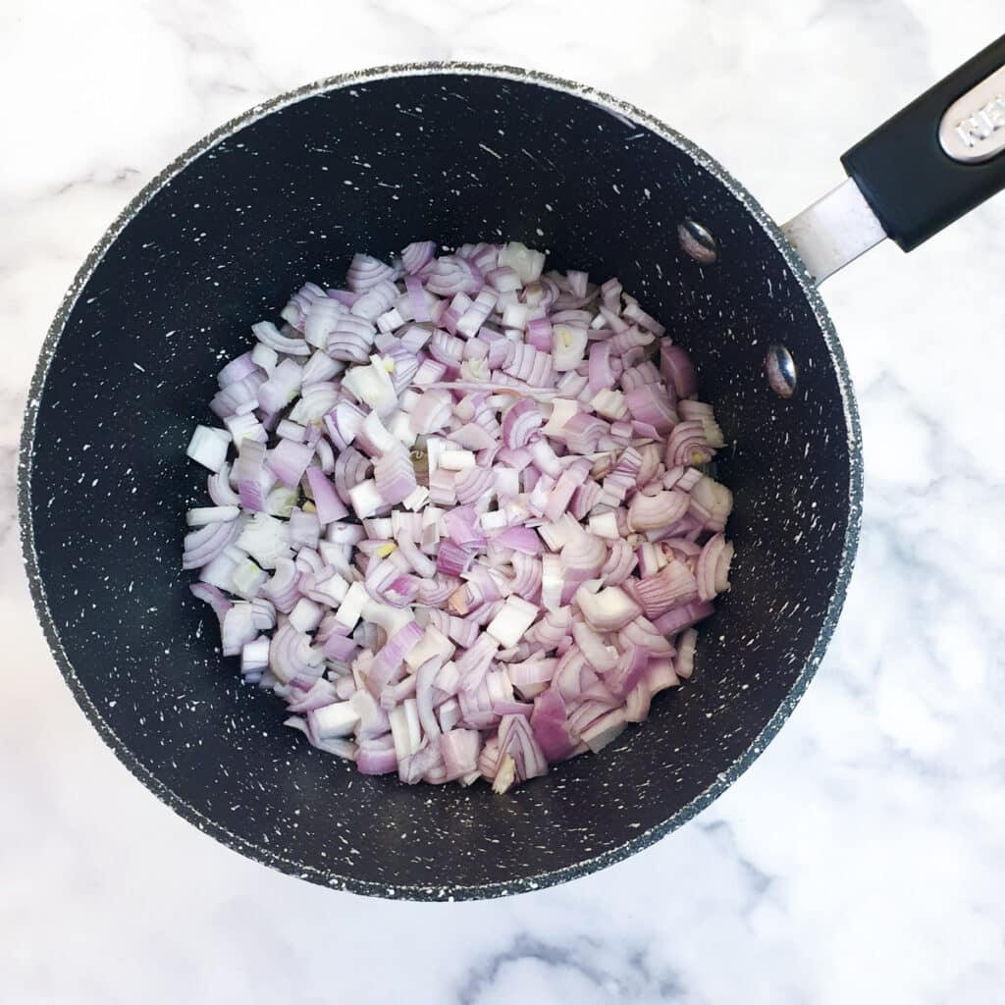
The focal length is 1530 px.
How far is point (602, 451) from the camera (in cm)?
39.2
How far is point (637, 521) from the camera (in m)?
0.384
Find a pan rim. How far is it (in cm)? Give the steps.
Pixel: (331, 874)
Edge pixels: (174, 808), (716, 163)
Size in pixels = √((716 − 174)² + (808 − 163)²) = 842 px
Physical size ≈ 18.5 cm
Depth = focal length × physical size / size in pixels = 1530 × 18.5 / 842 = 33.6 cm
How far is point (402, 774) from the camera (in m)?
0.380
